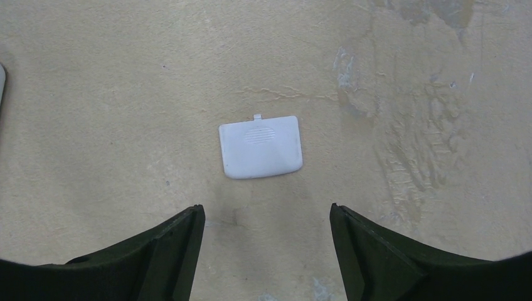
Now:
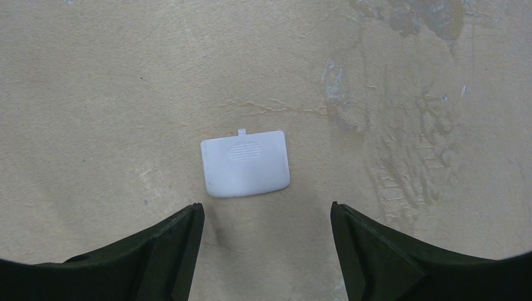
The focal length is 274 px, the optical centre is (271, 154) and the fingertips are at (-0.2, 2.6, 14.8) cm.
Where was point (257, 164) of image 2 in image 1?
[271, 148]
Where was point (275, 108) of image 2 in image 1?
[289, 94]
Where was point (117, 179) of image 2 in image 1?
[142, 161]
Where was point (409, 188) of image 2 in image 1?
[416, 172]
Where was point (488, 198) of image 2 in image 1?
[494, 183]
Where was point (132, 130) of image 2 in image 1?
[155, 115]
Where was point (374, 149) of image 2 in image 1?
[383, 134]
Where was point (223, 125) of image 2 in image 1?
[240, 110]
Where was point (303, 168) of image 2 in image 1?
[315, 152]
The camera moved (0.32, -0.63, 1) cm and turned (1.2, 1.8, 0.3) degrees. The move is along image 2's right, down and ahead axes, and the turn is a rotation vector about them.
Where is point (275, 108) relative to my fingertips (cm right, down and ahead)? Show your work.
Same point in image 1: (289, 94)
Lens distortion: small
Without the rotation = (289, 94) rotated by (-1.2, -1.8, -0.3) degrees = (280, 100)
Disparity in y = 100 - 108 = -8 px, too small to triangulate
Estimated depth: about 16.1 cm
Right of the camera = (x - centre x) * depth / focal length = (275 - 271) * 16.1 / 274 = 0.2 cm
Down from the camera = (y - centre y) * depth / focal length = (108 - 154) * 16.1 / 274 = -2.7 cm
From the fingertips = (right, down, depth) - fingertips = (0.2, -2.7, 16.1) - (-0.2, 2.6, 14.8) = (0.4, -5.3, 1.3) cm
Between the fingers? no
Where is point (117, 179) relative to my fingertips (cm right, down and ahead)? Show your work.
Same point in image 1: (142, 161)
Lens distortion: small
Without the rotation = (142, 161) rotated by (-1.2, -1.8, -0.3) degrees = (131, 168)
Disparity in x = 131 - 117 = 14 px
Pixels from centre = 131 - 271 = -140 px
Depth = (focal length * move right - pixels from centre * move ahead) / disparity = (274 * 0.32 - (-140) * 1) / 14 = (87.68 - (-140)) / 14 = 227.68 / 14 = 16.3 cm
Right of the camera = (x - centre x) * depth / focal length = (117 - 271) * 16.3 / 274 = -9.2 cm
Down from the camera = (y - centre y) * depth / focal length = (179 - 154) * 16.3 / 274 = 1.5 cm
From the fingertips = (right, down, depth) - fingertips = (-9.2, 1.5, 16.3) - (-0.2, 2.6, 14.8) = (-9.0, -1.1, 1.5) cm
Between the fingers? no
